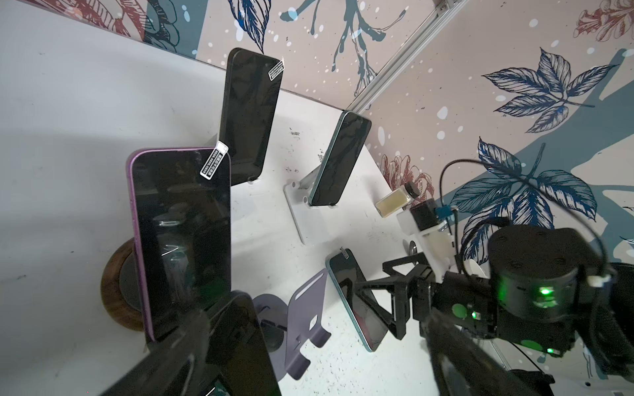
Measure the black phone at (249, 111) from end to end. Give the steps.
Physical size ≈ 14.4 cm
Endpoints: (241, 183), (256, 52)
Apparent size = sqrt((256 - 241)^2 + (183 - 52)^2) = 132 px
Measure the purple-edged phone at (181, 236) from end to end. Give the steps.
Physical size ≈ 13.1 cm
Endpoints: (178, 148), (184, 315)
Apparent size = sqrt((184 - 178)^2 + (315 - 148)^2) = 167 px
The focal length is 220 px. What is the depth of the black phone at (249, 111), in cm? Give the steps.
Depth = focal length * physical size / apparent size = 220 * 14.4 / 132 = 24.0 cm
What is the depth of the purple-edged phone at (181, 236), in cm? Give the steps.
Depth = focal length * physical size / apparent size = 220 * 13.1 / 167 = 17.3 cm
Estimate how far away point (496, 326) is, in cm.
23.3
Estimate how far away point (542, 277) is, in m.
0.173
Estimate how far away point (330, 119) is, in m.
0.696
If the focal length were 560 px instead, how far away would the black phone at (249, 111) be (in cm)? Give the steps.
Depth = focal length * physical size / apparent size = 560 * 14.4 / 132 = 61.1 cm
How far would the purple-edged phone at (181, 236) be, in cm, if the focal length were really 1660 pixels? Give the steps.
Depth = focal length * physical size / apparent size = 1660 * 13.1 / 167 = 130.2 cm
